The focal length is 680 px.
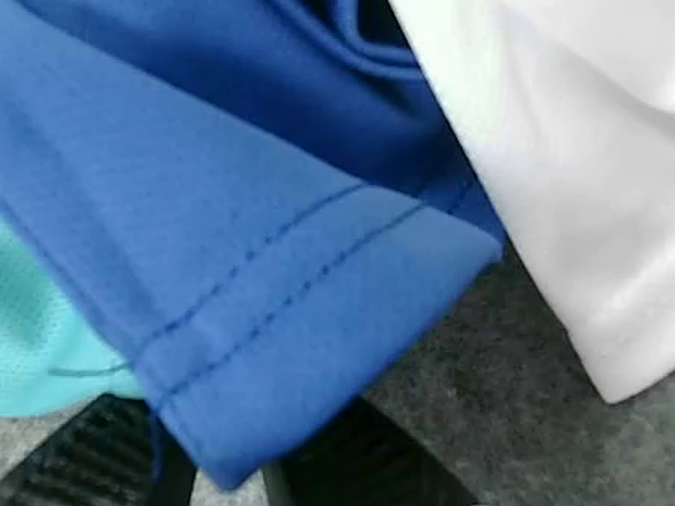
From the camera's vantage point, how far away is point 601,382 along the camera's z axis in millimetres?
132

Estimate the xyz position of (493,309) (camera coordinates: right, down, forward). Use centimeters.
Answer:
(2.9, 1.1, 13.4)

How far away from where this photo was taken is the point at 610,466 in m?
0.131

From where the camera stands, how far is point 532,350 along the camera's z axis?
0.133 m

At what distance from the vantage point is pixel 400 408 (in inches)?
5.35

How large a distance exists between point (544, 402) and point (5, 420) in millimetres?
113

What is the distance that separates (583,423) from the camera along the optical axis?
0.429ft

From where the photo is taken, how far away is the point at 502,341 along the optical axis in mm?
130

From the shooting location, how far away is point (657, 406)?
0.129m

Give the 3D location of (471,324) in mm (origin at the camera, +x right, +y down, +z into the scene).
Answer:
(25, 14, 134)

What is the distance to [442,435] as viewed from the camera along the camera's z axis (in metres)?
0.135

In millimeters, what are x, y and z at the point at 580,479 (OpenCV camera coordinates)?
(44, 41, 132)

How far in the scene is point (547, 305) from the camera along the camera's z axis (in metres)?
0.133
